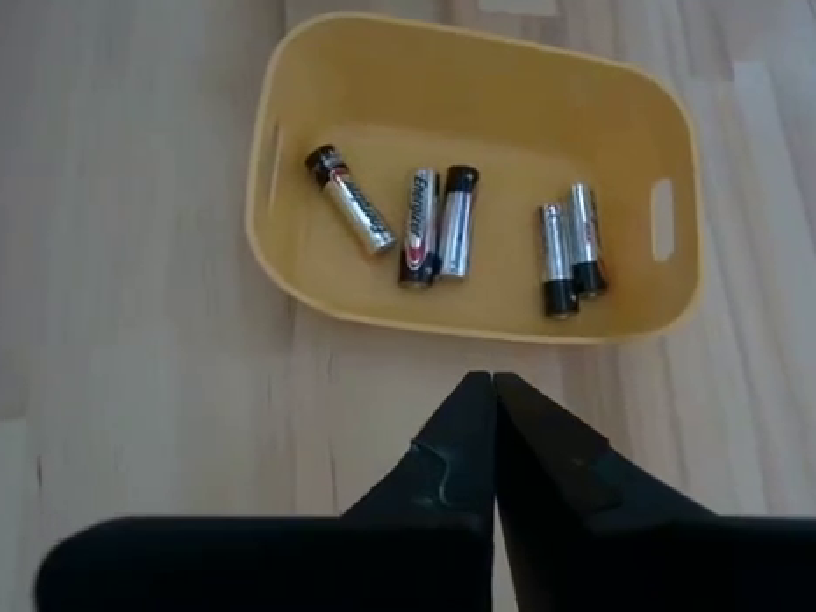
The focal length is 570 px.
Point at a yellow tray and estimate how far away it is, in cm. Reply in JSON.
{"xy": [313, 279], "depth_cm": 22.9}
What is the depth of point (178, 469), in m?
0.20
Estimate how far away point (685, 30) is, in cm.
30.2
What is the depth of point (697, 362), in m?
0.26
